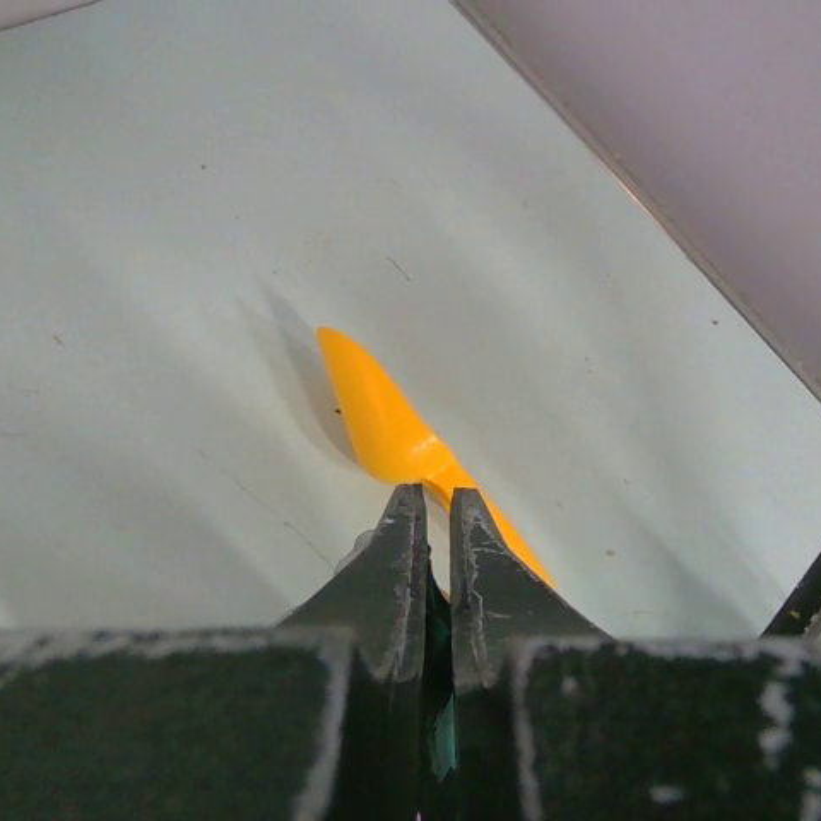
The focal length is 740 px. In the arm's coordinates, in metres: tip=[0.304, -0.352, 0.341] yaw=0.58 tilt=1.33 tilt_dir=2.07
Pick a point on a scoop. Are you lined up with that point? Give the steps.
Scoop: pixel (401, 448)
Spot straight below the gripper: (278, 673)
Gap right in the image ~ 0.058 m
Gap up in the image ~ 0.131 m
Image right, in the arm's axes = (cos(yaw), sin(yaw)) = (cos(0.58), sin(0.58)) = (0.836, 0.548)
Image up, in the arm's axes = (-sin(yaw), cos(yaw)) = (-0.548, 0.836)
Move = gap right * image right + gap up * image up = 0.058 * (0.836, 0.548) + 0.131 * (-0.548, 0.836) = (-0.023, 0.141) m
New position = tip + move = (0.304, -0.352) + (-0.023, 0.141) = (0.281, -0.211) m
Length of the move = sqrt((-0.023)**2 + 0.141**2) = 0.143 m
Lined up (within 0.02 m)? 0.143 >= 0.02, so no
